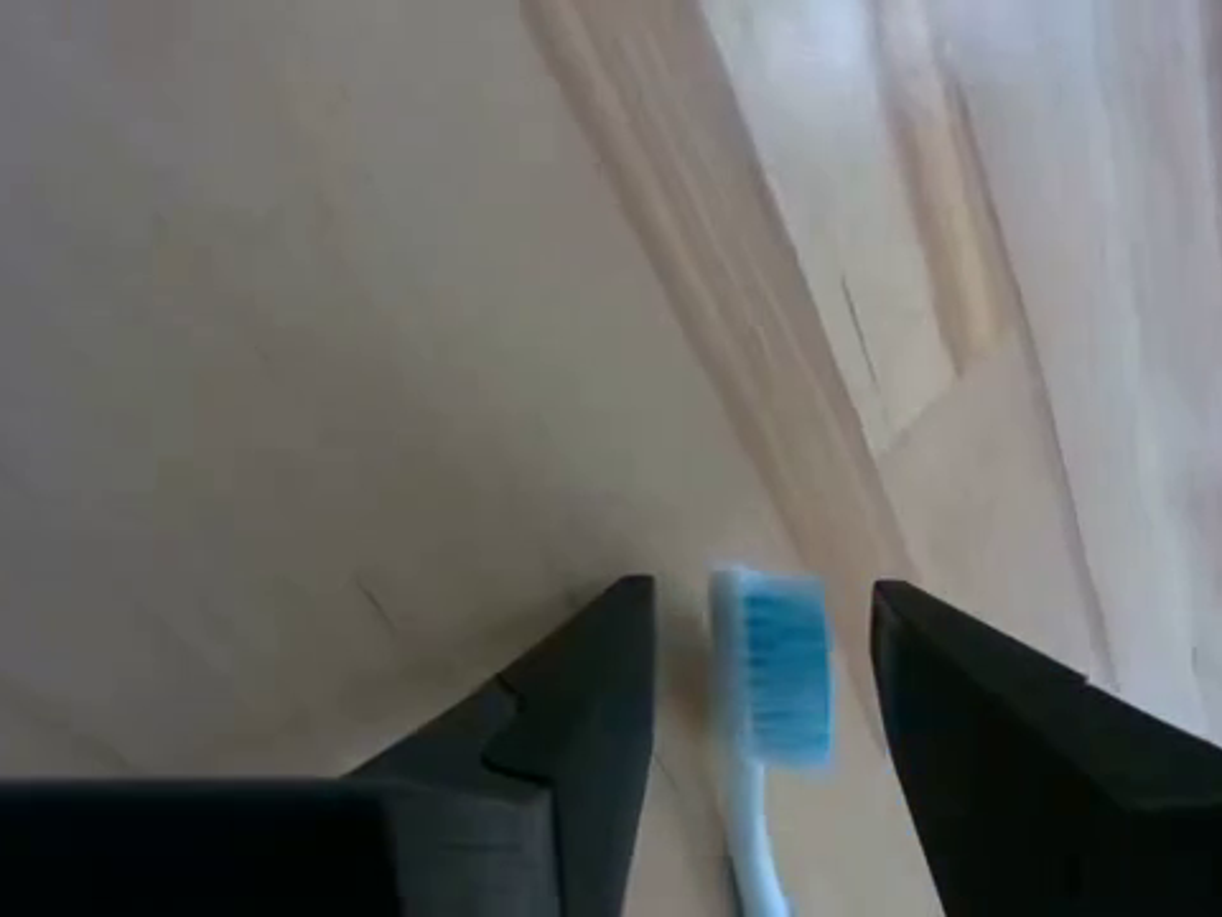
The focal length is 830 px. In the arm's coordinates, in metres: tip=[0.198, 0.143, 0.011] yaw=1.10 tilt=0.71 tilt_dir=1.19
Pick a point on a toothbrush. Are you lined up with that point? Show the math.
Toothbrush: pixel (770, 627)
Going straight down, the gripper lands at: (728, 591)
Gap right in the picture ≈ 0.004 m
Gap up in the picture ≈ -0.005 m
Picture right, in the arm's axes = (cos(yaw), sin(yaw)) = (cos(1.10), sin(1.10)) = (0.454, 0.891)
Picture up, in the arm's axes = (-sin(yaw), cos(yaw)) = (-0.891, 0.454)
Move = gap right × picture right + gap up × picture up = 0.004 × (0.454, 0.891) + (-0.005) × (-0.891, 0.454) = (0.006, 0.001) m
Target = tip + move = (0.198, 0.143) + (0.006, 0.001) = (0.204, 0.144) m
Length of the move = √(0.006² + 0.001²) = 0.006 m
Lined up (within 0.02 m)? 0.006 < 0.02, so yes
